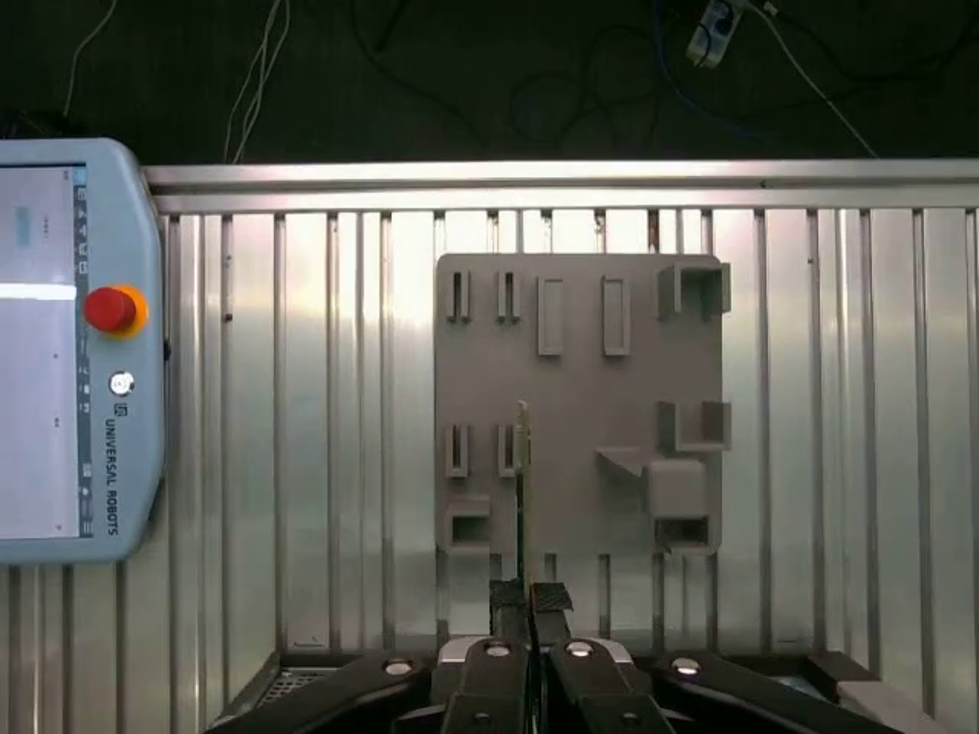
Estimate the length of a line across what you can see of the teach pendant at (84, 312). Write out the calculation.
True size ~ 29.4 cm
Opposite edges: (84, 139), (84, 561)
Size in pixels = 561 - 139 = 422 px
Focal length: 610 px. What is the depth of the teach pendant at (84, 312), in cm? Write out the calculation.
Distance = focal length * true size / size in pixels = 610 * 29.4 / 422 = 42.5 cm
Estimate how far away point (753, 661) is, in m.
0.42
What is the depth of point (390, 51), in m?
1.30
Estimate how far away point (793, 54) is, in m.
1.29
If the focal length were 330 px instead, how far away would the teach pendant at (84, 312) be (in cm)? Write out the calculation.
Distance = focal length * true size / size in pixels = 330 * 29.4 / 422 = 23.0 cm
